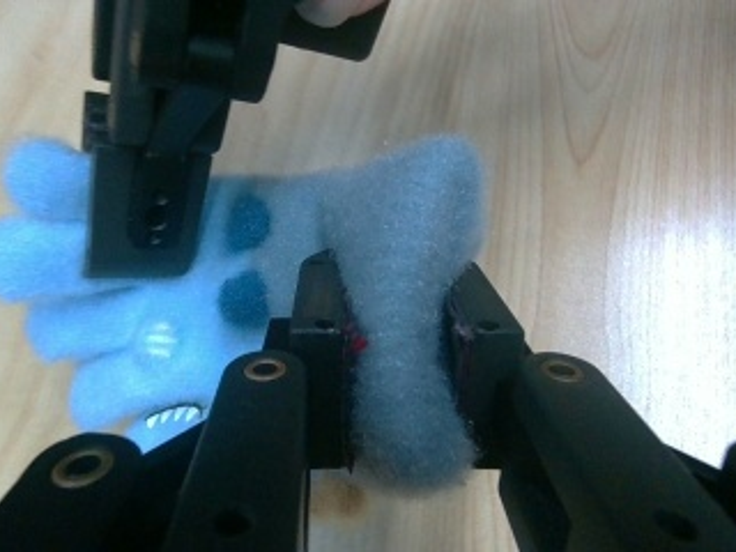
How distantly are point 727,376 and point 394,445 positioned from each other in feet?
0.400

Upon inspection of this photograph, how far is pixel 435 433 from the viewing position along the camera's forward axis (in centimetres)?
7.7

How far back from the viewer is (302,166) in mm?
205

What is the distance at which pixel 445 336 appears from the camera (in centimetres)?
8.5

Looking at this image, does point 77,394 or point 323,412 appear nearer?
point 323,412

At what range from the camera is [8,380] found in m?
0.200

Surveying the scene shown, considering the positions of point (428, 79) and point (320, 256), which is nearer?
point (320, 256)

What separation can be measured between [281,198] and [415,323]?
5.0cm

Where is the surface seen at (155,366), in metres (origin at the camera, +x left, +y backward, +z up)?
(0.047, -0.108, -0.020)

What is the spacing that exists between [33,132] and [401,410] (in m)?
0.267

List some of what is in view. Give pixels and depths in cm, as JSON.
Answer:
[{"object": "fuzzy light-blue glove", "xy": [311, 217], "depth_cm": 11.2}]

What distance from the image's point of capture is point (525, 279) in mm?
170

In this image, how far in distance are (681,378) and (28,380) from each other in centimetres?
23.7

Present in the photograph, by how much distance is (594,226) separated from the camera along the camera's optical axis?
0.171 m

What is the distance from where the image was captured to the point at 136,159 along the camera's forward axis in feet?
0.332

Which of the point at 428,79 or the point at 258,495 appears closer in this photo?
the point at 258,495

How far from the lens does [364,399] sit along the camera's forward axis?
3.16 inches

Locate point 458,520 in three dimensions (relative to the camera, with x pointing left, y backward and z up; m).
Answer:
(-0.027, -0.148, -0.072)
